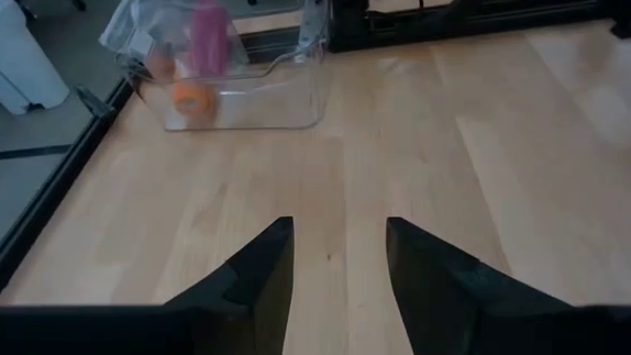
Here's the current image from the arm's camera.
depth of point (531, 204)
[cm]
Roughly 31.9 centimeters from the viewpoint.
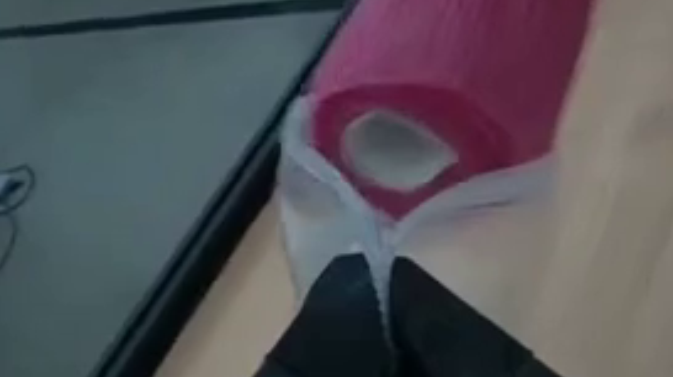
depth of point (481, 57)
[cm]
Roughly 12.9 centimeters from the viewpoint.
